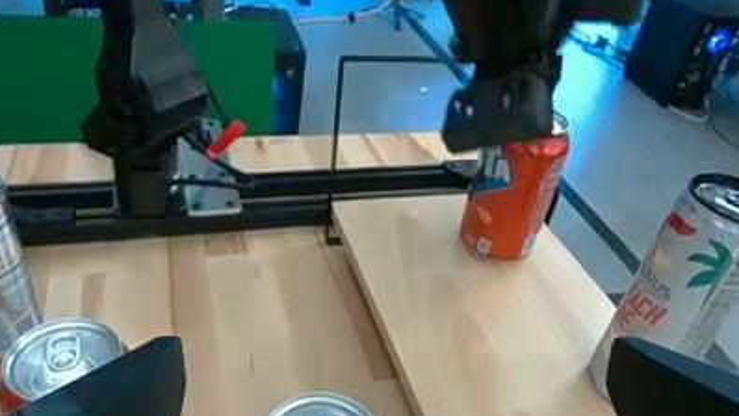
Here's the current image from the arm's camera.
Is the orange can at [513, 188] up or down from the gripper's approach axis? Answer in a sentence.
To aim directly at the orange can at [513, 188], the end effector must shift, in its own frame, down.
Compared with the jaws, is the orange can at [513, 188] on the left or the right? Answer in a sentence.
In the photo, the orange can at [513, 188] is found to the right of the gripper.
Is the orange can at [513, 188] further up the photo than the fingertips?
Yes.
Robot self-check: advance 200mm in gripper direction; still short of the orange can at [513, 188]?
Yes.
